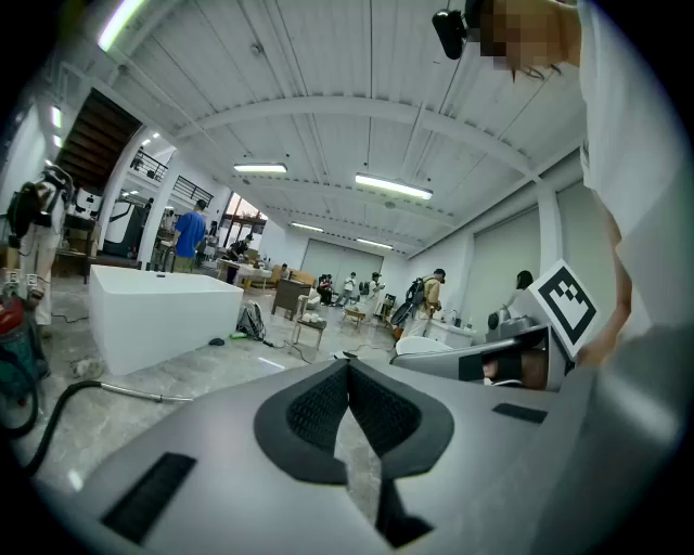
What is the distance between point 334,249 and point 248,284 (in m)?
3.084

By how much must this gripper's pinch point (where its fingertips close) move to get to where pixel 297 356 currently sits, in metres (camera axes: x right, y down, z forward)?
(-0.584, 0.861, 1.702)

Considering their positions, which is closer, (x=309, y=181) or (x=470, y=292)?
(x=470, y=292)

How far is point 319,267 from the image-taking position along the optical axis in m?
5.723

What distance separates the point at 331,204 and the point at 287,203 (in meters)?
1.551

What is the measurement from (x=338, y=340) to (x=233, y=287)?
1.855 metres

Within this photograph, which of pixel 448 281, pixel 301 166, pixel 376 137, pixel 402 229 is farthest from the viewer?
pixel 402 229

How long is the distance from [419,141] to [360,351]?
3087 millimetres

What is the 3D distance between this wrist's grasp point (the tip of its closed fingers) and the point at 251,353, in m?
1.870

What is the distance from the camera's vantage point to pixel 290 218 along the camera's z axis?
5402 millimetres

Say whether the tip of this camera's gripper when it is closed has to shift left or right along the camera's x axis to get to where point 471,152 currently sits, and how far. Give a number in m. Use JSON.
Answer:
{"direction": "right", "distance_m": 1.515}

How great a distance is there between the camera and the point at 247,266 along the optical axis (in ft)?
12.183

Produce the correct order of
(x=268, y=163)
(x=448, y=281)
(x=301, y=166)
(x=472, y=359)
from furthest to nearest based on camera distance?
(x=448, y=281) > (x=301, y=166) > (x=268, y=163) > (x=472, y=359)

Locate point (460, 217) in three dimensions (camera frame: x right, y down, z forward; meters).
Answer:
(2.287, -1.250, 2.792)

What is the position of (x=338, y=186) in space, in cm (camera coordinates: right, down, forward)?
(-15.1, -194.3, 317.2)

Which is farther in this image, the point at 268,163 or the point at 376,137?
the point at 268,163

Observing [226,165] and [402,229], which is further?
[402,229]

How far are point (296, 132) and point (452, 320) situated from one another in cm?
395.4

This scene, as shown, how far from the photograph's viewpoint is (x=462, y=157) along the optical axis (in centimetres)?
155.1

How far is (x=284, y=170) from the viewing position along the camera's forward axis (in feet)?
7.991

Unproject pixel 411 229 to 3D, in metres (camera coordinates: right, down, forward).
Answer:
(1.824, -1.406, 4.299)

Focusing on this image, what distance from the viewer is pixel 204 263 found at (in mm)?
3997

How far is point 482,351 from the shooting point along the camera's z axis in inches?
3.84

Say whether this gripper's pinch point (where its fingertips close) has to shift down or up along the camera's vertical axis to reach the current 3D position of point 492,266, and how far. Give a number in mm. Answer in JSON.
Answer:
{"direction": "up", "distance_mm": 268}

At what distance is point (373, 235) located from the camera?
5.080 meters

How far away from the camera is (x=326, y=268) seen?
224.35 inches

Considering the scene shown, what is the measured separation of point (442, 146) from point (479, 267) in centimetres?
203.8
